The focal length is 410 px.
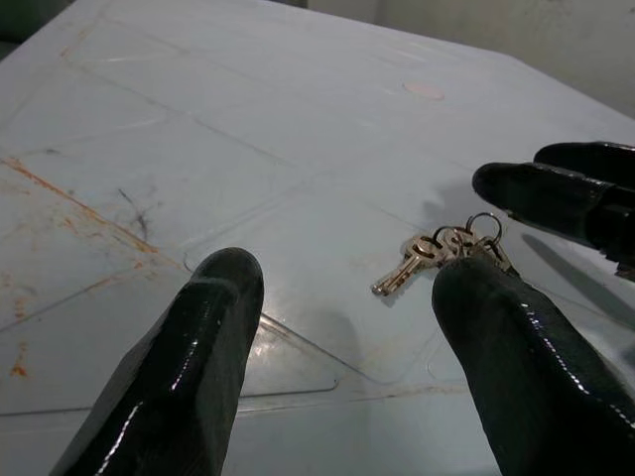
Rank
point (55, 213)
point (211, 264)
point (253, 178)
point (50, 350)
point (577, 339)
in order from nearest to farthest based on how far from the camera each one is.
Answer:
point (577, 339), point (211, 264), point (50, 350), point (55, 213), point (253, 178)

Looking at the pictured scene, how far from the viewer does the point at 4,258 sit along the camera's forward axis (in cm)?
14.3

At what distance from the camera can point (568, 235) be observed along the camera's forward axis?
0.18 metres

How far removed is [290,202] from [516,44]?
97.5cm

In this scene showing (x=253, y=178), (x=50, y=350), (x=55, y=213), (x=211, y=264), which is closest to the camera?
(x=211, y=264)

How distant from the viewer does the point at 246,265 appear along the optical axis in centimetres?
9.6

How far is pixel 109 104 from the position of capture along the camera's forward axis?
0.26m

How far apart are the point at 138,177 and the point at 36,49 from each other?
190 millimetres

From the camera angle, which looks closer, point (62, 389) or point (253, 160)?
point (62, 389)

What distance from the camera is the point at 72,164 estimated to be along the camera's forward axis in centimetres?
19.7

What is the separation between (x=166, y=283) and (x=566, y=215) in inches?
6.62

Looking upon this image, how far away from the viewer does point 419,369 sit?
0.15 meters

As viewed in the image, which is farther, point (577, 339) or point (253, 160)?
point (253, 160)

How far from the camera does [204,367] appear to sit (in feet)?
0.20

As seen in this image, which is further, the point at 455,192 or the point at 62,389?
the point at 455,192

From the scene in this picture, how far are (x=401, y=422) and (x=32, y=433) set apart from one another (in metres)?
0.10

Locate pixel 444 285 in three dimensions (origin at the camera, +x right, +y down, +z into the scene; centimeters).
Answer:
(2.9, 1.2, 9.8)

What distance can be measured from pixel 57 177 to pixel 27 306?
0.08 metres

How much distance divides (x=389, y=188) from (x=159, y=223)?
0.14m

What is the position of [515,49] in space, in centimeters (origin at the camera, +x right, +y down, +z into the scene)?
(45.1, -43.7, 94.9)

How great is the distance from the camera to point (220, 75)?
345mm

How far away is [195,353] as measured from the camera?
6.3 cm

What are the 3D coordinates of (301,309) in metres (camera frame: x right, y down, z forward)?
(-0.008, 0.029, 0.155)
